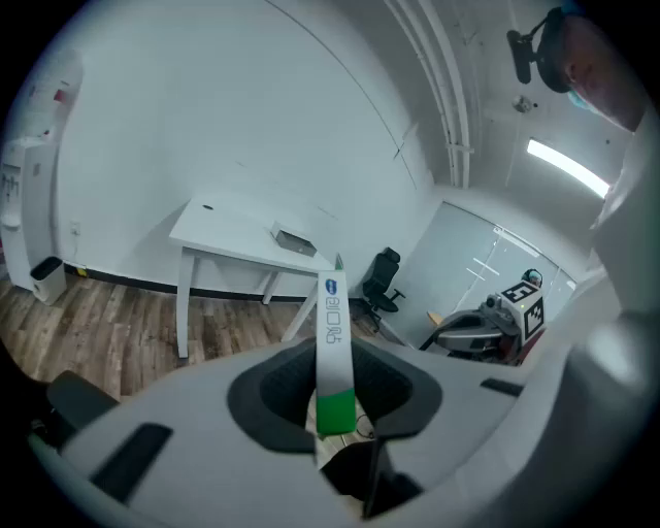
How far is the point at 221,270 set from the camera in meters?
1.024

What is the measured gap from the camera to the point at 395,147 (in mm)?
1363

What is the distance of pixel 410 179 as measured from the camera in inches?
72.15

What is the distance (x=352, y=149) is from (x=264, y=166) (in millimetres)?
735

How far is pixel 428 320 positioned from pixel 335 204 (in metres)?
2.198

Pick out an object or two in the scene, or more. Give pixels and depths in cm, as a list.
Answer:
- pack (332, 340): 10.0 cm

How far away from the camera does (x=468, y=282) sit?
185.2cm

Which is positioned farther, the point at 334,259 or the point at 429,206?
the point at 429,206

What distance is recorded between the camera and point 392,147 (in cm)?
134.1

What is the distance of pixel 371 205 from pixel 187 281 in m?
1.707

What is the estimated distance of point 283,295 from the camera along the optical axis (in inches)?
61.61

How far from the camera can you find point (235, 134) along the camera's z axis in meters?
0.619

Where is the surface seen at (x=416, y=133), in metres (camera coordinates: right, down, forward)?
(1.008, -1.572, 1.402)

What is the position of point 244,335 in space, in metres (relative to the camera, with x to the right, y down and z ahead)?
(-0.638, 0.526, 0.992)

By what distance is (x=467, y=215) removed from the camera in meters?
1.954

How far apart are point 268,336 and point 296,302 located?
0.643 meters

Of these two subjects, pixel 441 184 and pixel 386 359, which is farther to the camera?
pixel 441 184

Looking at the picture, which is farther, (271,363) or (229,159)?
(229,159)
